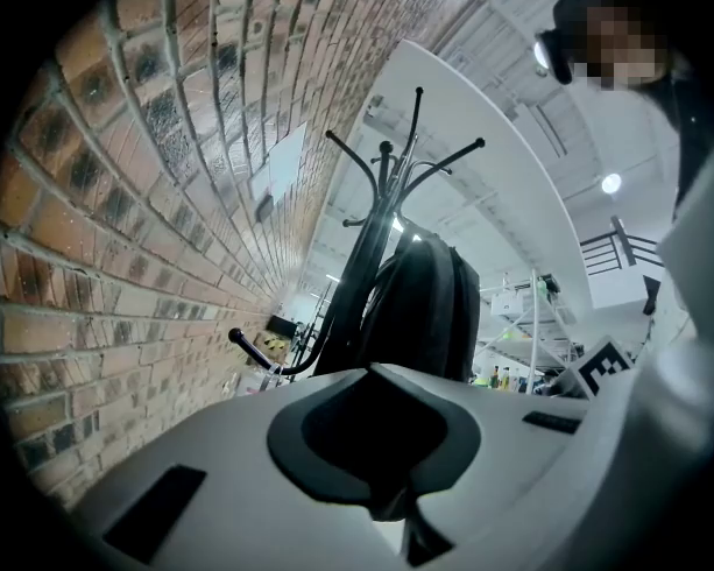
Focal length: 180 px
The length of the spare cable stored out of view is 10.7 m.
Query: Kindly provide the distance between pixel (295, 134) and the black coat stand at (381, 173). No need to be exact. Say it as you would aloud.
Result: Forty-six centimetres.
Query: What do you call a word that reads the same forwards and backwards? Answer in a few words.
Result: A palindrome
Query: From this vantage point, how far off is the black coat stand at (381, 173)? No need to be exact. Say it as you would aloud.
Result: Twenty-five centimetres.
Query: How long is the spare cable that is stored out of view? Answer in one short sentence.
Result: The spare cable is 10.7 m long.
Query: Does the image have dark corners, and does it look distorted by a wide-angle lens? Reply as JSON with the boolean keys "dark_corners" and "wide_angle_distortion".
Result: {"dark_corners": true, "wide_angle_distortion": true}
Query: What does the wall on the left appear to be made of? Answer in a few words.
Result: Bricks and mortar
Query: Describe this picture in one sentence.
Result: A wide-angle view past a pale gripper shows a black coat stand with a dark bag or garment hanging on it, beside a brick wall in a bright room with shelves and a pixelated face at the upper right.
